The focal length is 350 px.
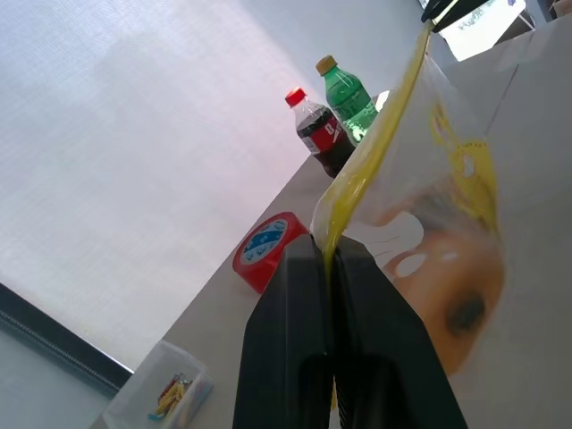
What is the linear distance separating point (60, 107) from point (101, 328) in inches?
19.12

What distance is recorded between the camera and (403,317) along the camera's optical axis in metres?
0.065

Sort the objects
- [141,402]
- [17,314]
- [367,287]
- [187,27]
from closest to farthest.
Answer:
1. [367,287]
2. [141,402]
3. [17,314]
4. [187,27]

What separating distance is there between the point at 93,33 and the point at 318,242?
0.907 meters

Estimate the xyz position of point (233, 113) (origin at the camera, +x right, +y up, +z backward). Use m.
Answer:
(-0.135, 0.272, -0.929)

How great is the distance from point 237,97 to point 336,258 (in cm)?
92.5

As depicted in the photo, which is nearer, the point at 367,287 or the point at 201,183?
the point at 367,287

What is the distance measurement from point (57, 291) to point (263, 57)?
0.767 metres

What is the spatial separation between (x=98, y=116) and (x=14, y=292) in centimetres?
40.5

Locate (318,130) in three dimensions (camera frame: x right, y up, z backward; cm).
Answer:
(5.0, 13.1, -53.1)

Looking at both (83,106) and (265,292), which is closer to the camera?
(265,292)

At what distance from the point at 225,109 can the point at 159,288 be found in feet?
1.569

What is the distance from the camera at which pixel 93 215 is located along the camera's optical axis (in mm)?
772

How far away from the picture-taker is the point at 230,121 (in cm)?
92.5

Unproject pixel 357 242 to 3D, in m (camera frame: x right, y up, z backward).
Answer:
(0.017, -0.006, -0.086)

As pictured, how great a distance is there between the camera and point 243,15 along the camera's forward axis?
94.1 cm

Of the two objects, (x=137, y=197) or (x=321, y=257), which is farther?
(x=137, y=197)

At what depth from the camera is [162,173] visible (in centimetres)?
84.0

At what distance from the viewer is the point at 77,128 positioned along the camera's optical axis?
2.476 feet

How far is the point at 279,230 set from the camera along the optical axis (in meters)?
0.497

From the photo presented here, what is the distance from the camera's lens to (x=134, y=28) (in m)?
0.812

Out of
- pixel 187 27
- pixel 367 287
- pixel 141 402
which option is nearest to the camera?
pixel 367 287

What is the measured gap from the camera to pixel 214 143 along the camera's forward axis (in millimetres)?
905
